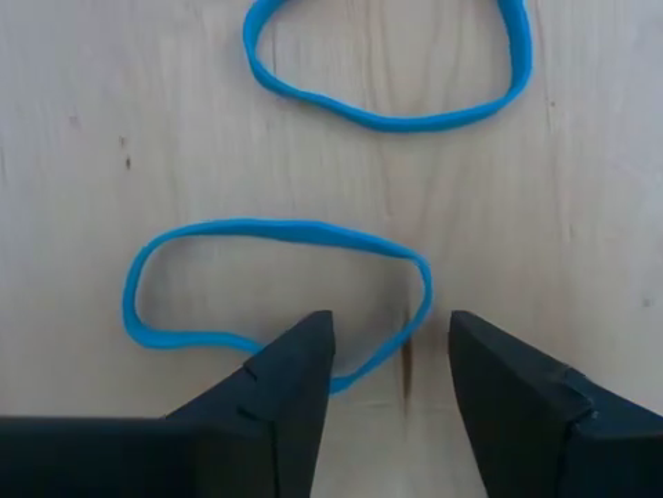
Could you check if point 408,408 is closer to the camera than 6 cm? Reply YES or NO.
NO
So how far is point 435,238 from point 307,306 in cm? Roughly is fine.
4 cm
Point 445,163 is how far from the camera in cm? Roughly is fine.
11 cm
What's the range from the camera to point 307,306 in cm? Roughly is fine.
11 cm
How far does the camera sit from point 435,238 in cm? Roughly is fine.
11 cm
Between point 569,21 and point 408,408, what's the distance in cm? Roughly is fine.
10 cm
what is distance of point 163,119 to the camera
In cm, please. Roughly is fine.
11 cm
Measure the straight-line distance from point 218,338 to point 445,163. In cm, please. Roughly is fine.
7 cm
